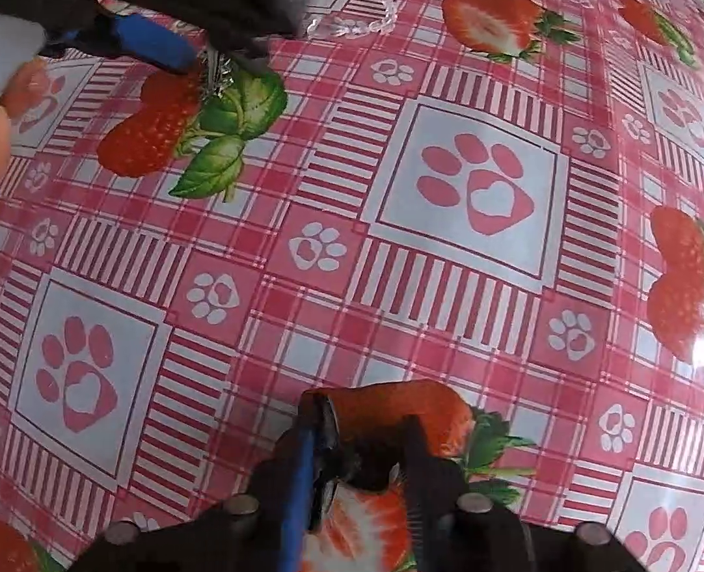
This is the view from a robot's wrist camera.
Pixel (210, 192) has a depth from the camera of 0.147 m.
The range from the camera to pixel (593, 184) is 0.148 m.
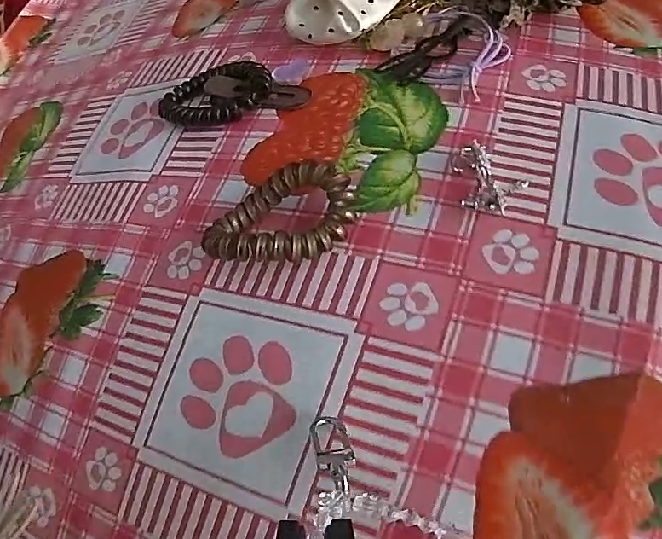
Pixel (296, 45) has a depth from the camera of 0.265 m.
The range from the camera to pixel (79, 252) is 0.245 m.
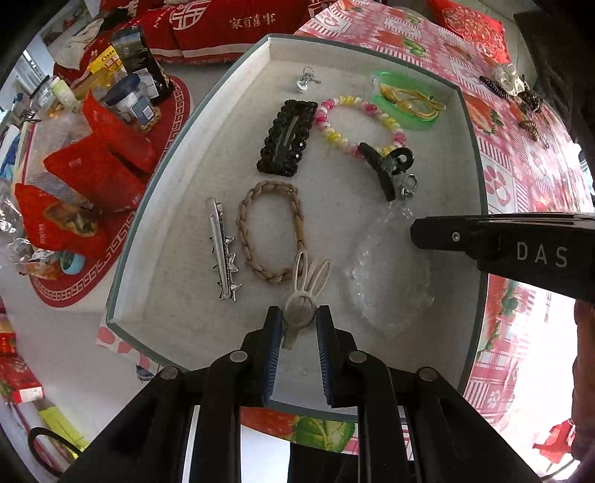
Pixel (173, 113) has a depth from the camera of 0.413 m.
The range from the camera to pixel (409, 356) is 0.122 m.
